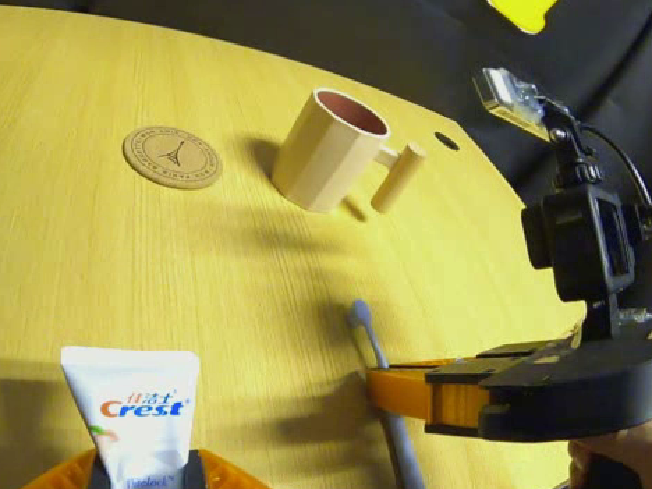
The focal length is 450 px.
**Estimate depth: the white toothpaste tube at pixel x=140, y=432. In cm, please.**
10.4 cm

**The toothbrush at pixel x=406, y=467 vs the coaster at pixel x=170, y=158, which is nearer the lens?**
the toothbrush

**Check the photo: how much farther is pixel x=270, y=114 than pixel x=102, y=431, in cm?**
42.9 cm

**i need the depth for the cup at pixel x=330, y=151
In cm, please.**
37.9 cm

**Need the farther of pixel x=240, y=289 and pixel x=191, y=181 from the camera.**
pixel x=191, y=181

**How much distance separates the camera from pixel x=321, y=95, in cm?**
39.6 cm

